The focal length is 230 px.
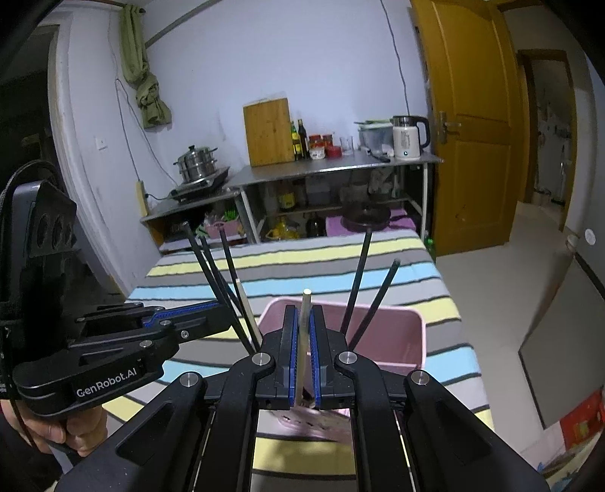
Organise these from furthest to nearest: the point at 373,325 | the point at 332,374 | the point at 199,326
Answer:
the point at 373,325 → the point at 199,326 → the point at 332,374

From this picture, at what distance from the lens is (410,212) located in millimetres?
1364

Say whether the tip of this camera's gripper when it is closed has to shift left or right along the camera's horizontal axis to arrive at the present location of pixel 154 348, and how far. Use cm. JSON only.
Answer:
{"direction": "left", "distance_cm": 6.9}

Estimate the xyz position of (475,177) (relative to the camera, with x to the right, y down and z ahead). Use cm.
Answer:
(111.7, -48.9, 112.0)

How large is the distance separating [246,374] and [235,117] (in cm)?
168.3

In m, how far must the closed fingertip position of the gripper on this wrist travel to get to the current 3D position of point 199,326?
0.06

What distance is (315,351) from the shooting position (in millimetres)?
85

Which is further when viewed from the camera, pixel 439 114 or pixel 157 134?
pixel 157 134

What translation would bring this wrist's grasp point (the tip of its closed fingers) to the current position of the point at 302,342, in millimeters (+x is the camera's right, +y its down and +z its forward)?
(0, 7, -19)

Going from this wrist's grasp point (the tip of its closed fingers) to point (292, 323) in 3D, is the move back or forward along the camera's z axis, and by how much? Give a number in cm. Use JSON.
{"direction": "back", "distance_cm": 2.7}

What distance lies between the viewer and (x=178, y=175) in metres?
1.57

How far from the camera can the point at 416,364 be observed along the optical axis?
0.15 meters

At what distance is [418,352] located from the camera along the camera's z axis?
160 millimetres

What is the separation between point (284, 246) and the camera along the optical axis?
588mm

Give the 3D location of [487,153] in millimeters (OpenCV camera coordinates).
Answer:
(1195, -638, 1021)

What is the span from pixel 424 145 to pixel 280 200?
0.97m

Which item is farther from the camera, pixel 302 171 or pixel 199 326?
pixel 302 171

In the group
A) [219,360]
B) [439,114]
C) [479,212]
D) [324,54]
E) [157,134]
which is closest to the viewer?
[219,360]

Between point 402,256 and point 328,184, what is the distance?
1109mm

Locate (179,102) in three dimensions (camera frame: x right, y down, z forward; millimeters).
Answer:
(-887, -1115, 1277)

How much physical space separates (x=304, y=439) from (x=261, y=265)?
387 millimetres

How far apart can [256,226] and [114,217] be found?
900mm

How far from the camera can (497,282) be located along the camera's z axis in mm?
1119

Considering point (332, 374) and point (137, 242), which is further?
point (137, 242)

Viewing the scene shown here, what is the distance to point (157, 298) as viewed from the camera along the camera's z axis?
0.50 m

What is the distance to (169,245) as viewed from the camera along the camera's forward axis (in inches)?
56.34

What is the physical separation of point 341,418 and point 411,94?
1754mm
